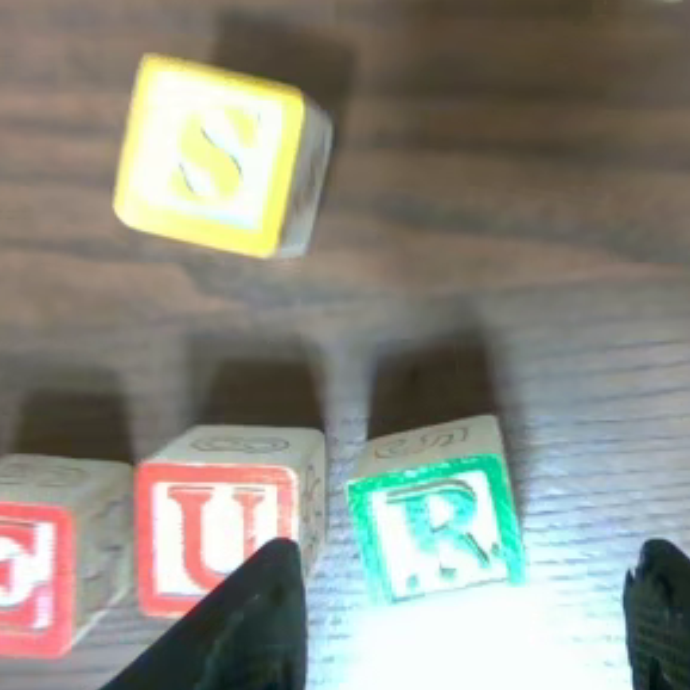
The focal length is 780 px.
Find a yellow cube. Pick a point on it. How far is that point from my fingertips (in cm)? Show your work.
Where the fingertips would meet: at (451, 585), depth ≈ 9.5 cm
Yellow cube: at (228, 134), depth ≈ 14.0 cm
Ahead = object depth - fingertip depth = 14.0 - 9.5 = 4.5 cm
Right of the fingertips ≈ -4.1 cm
Down from the fingertips ≈ -6.5 cm
Total distance = sqrt(ahead^2 + right^2 + down^2) = sqrt(4.5^2 + (-4.1)^2 + (-6.5)^2) = 8.9 cm
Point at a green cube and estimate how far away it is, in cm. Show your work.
Location: (430, 488)
Edge pixels: (356, 528), (512, 496)
Size in the image = sqrt((512 - 356)^2 + (528 - 496)^2) = 159 px
Actual size ≈ 3.0 cm
Depth = focal length * actual size / size in the image = 780 * 3.0 / 159 = 14.7 cm
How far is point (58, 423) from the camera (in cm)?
17.5
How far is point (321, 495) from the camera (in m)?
0.169
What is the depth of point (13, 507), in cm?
14.7
